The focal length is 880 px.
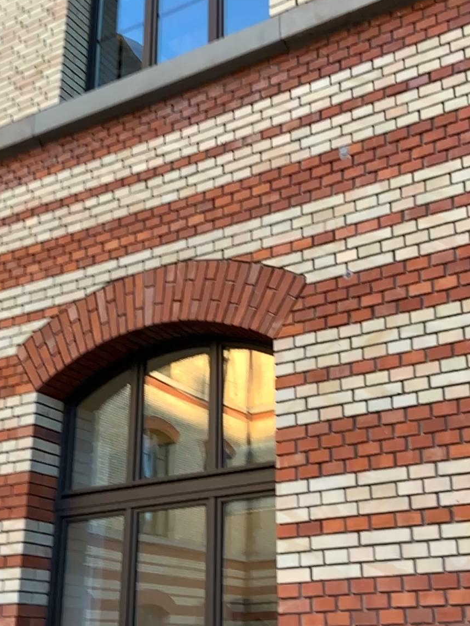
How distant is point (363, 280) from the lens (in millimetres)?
4521

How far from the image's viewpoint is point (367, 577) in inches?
156

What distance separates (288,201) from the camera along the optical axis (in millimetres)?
4954

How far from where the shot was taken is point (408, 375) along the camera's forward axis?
4.20m

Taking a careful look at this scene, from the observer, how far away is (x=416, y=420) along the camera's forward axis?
409 cm

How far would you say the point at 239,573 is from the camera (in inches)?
183

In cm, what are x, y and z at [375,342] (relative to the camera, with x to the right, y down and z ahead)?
(70, 15, 436)

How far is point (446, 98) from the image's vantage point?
15.3 ft

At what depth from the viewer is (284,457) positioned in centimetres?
440

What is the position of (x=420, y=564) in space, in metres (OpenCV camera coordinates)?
(0.83, 1.13, 3.85)

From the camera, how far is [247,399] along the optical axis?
4909mm
